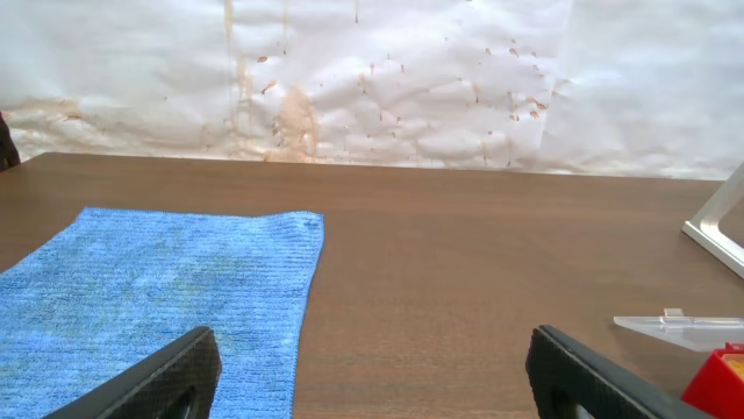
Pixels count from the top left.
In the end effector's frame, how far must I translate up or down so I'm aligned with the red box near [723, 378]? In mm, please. The gripper should go 120 mm down.
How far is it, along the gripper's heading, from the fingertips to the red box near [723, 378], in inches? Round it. Looks like 4 in.
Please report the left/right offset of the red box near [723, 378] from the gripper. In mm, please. About 214 mm to the right.
